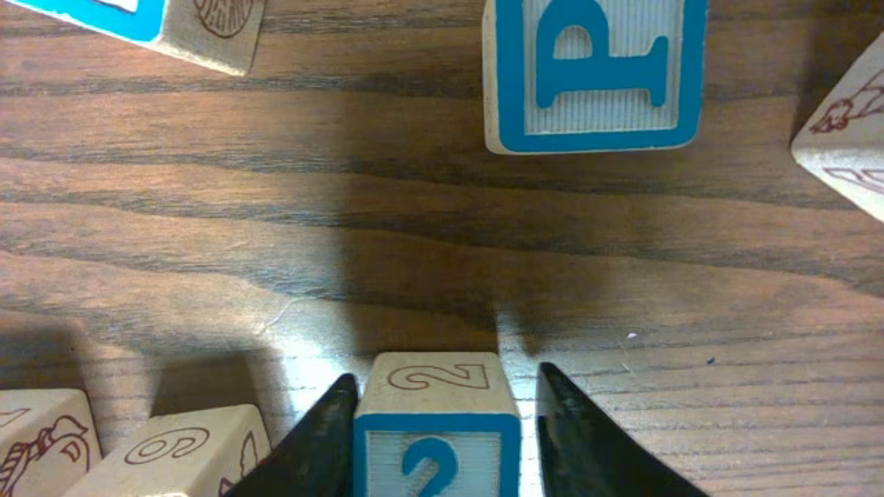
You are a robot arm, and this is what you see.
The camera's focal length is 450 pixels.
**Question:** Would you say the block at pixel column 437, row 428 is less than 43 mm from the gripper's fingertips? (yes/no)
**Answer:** Yes

